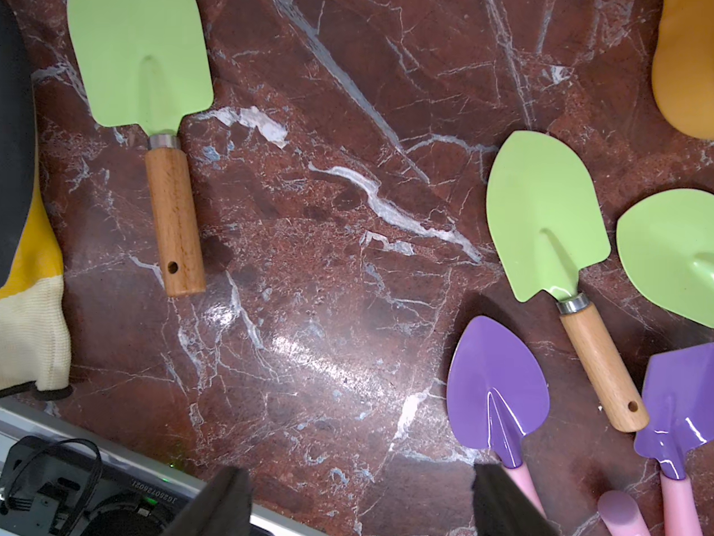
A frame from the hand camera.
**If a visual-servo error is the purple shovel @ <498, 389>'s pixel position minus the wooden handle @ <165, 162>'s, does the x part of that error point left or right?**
Right.

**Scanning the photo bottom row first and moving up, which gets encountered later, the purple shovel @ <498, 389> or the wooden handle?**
The wooden handle.

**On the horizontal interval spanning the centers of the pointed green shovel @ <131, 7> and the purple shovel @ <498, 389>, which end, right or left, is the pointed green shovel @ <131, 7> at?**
Left.

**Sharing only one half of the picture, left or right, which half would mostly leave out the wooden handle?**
Right.

